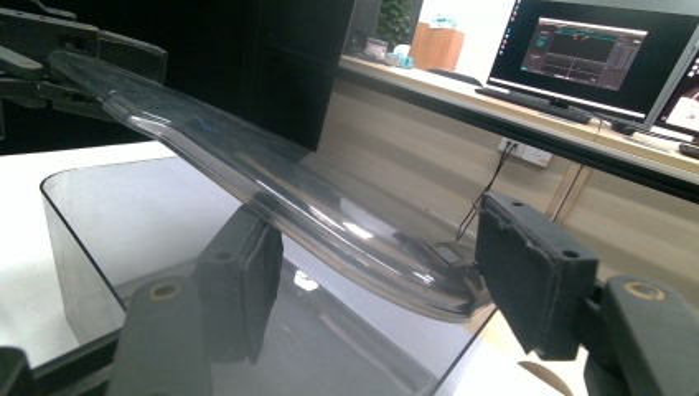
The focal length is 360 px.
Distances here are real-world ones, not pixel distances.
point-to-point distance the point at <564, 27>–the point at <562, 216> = 0.75 meters
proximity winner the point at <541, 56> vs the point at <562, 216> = the point at <562, 216>
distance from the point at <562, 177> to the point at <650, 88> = 0.47 meters
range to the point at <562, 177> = 1.21 meters
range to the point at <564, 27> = 1.39 meters
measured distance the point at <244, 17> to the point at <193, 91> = 0.33 meters
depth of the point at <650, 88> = 1.26 meters
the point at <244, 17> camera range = 1.32 meters
